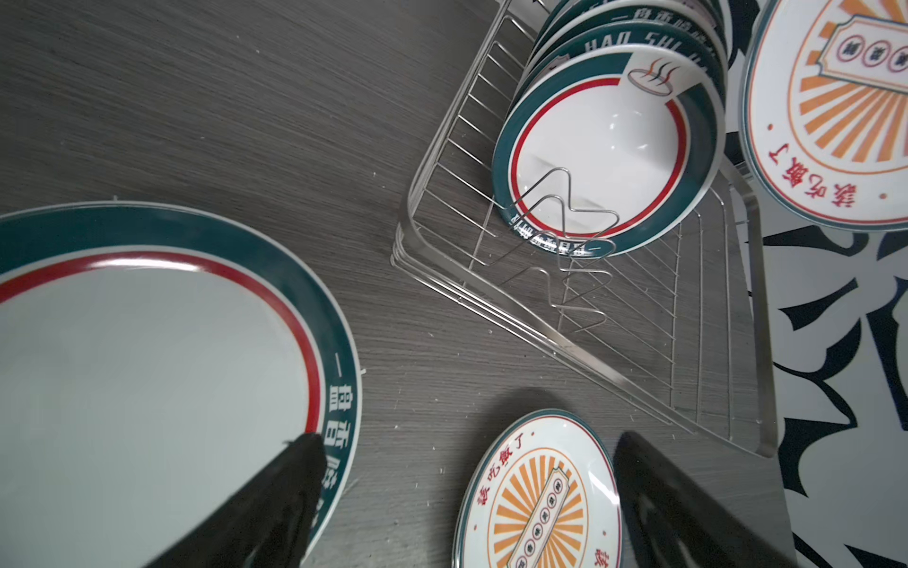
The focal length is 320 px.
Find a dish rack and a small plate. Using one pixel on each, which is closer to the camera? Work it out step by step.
Dish rack: pixel (644, 318), depth ≈ 42.8 cm
Small plate: pixel (616, 117), depth ≈ 25.2 cm
Compare the depths: 25.2 < 42.8
Answer: small plate
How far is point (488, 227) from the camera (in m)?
0.328
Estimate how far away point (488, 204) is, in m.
0.334
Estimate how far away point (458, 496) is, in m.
0.253
